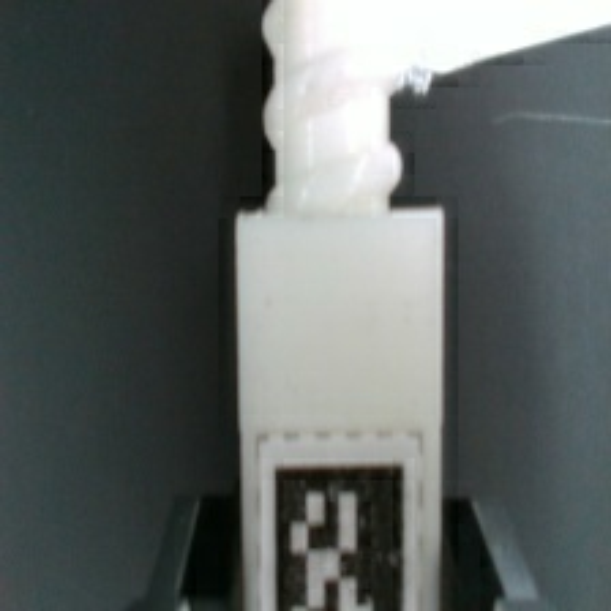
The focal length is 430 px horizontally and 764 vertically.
The point at (x=192, y=211) has a depth from the camera of 3.8 inches.
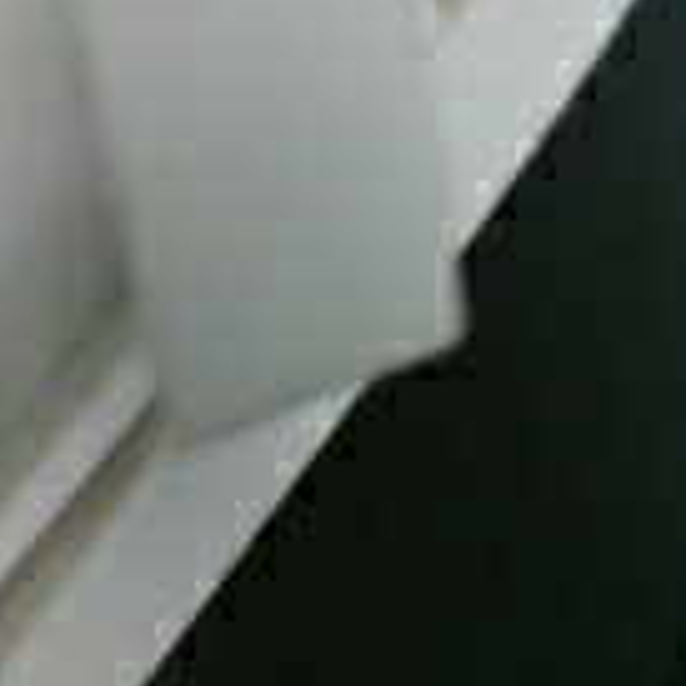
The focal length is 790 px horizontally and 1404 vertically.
The point at (x=658, y=102) has a depth from the camera of 6.9 inches.
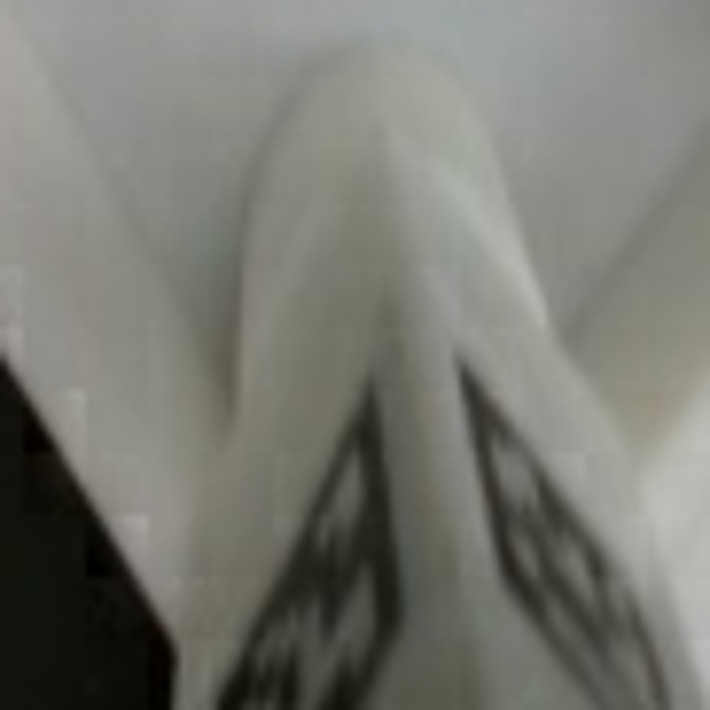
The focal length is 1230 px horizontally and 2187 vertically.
The point at (x=355, y=596) has a depth from the camera of 2.9 inches.
